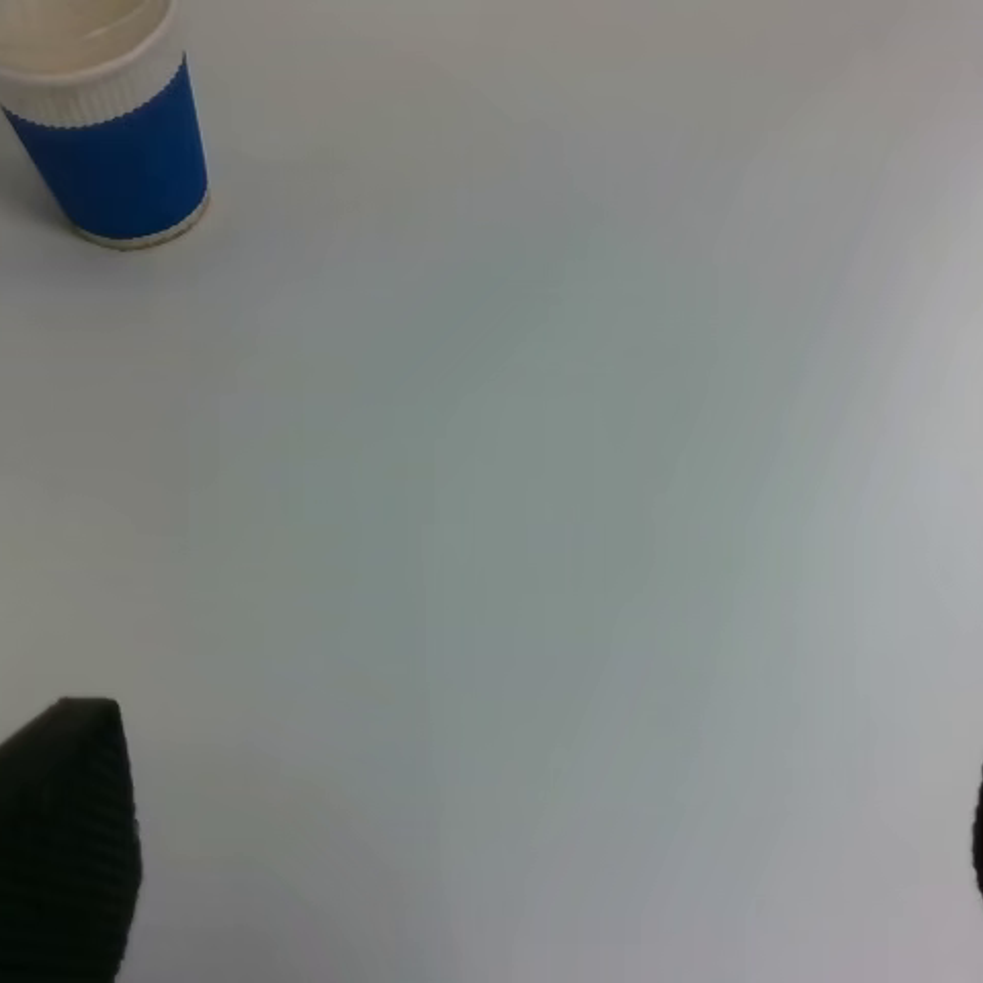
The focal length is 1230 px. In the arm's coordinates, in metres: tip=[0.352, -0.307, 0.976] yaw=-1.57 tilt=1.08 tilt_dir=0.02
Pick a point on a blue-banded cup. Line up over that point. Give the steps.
Blue-banded cup: pixel (93, 123)
Where the gripper would land: below the picture
Offset right in the picture ≈ -0.155 m
Offset up in the picture ≈ 0.319 m
Picture right, in the arm's axes = (cos(yaw), sin(yaw)) = (cos(-1.57), sin(-1.57)) = (0.001, -1.000)
Picture up, in the arm's axes = (-sin(yaw), cos(yaw)) = (1.000, 0.001)
Move = offset right * picture right + offset up * picture up = -0.155 * (0.001, -1.000) + 0.319 * (1.000, 0.001) = (0.319, 0.155) m
New position = tip + move = (0.352, -0.307) + (0.319, 0.155) = (0.671, -0.152) m
Distance to move = sqrt(0.319^2 + 0.155^2) = 0.355 m
Lined up before moving (within 0.02 m)? 0.355 >= 0.02, so no
